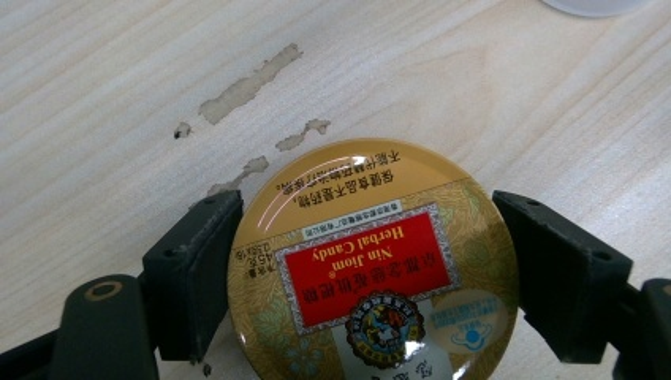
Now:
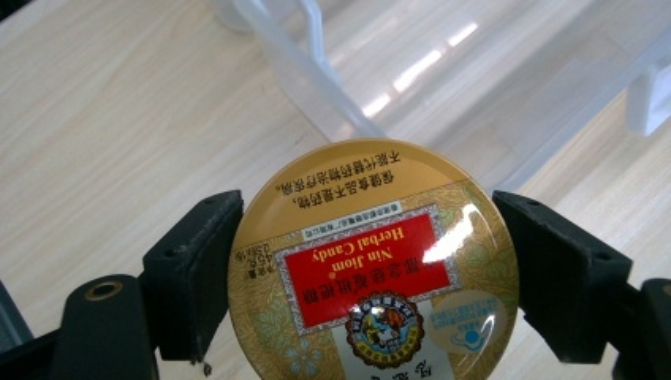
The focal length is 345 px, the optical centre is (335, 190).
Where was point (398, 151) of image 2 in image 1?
moved
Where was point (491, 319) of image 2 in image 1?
moved
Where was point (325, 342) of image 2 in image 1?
moved
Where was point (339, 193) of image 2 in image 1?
moved
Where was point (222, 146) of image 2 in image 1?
out of view
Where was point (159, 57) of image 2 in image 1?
out of view
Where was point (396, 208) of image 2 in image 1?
moved
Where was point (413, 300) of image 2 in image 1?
moved
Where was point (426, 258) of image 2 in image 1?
moved
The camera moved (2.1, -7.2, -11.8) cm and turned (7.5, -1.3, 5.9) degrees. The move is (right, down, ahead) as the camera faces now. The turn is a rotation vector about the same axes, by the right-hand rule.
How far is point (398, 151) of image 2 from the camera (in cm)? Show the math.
Same point in image 1: it moved, so can't triangulate
Depth ~ 7.8 cm
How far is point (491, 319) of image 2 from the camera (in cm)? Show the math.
Same point in image 1: it moved, so can't triangulate
Depth ~ 7.5 cm
